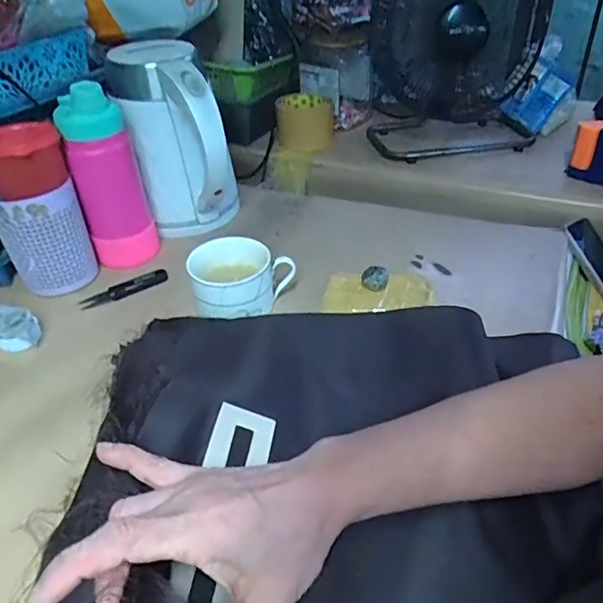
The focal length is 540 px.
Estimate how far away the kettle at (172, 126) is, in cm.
67.2
